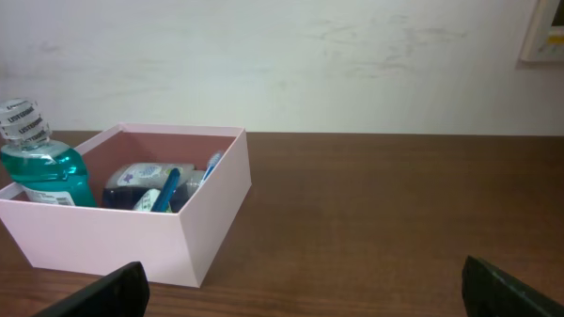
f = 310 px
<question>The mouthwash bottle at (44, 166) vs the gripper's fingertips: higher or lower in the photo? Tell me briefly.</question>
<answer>In the photo, the mouthwash bottle at (44, 166) appears higher than the gripper's fingertips.</answer>
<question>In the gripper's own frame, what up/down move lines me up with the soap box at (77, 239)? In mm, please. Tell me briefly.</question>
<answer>You'd move 110 mm down.</answer>
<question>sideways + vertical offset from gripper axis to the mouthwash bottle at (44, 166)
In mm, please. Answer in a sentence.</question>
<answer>The gripper should go 217 mm to the left and 38 mm down.</answer>
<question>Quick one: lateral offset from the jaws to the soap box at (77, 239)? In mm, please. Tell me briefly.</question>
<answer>205 mm to the left or so.</answer>
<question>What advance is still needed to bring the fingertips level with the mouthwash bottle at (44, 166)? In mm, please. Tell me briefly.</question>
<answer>Looks like 165 mm.</answer>
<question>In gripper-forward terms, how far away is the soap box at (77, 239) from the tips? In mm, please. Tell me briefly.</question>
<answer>157 mm from the fingertips.</answer>
